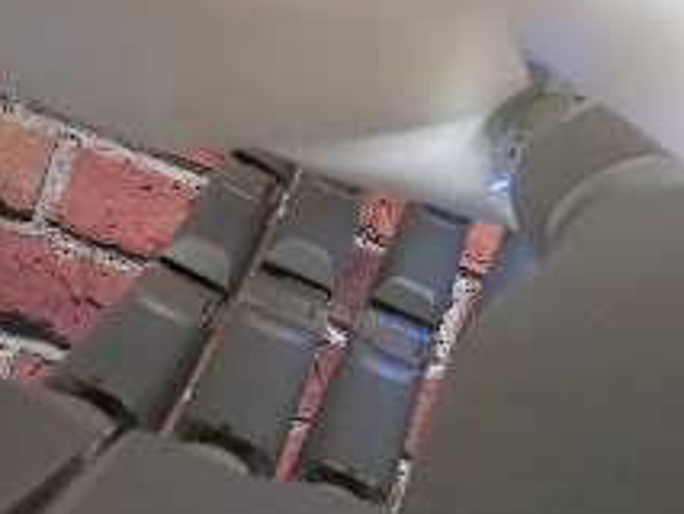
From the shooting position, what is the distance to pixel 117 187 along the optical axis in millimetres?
513

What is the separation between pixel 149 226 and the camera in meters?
0.514

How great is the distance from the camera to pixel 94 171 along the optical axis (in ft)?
1.679

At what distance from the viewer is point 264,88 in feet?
0.482

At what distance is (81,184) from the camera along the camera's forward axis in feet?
1.674

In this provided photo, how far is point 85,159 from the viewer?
51.1 centimetres

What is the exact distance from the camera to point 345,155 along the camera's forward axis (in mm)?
145
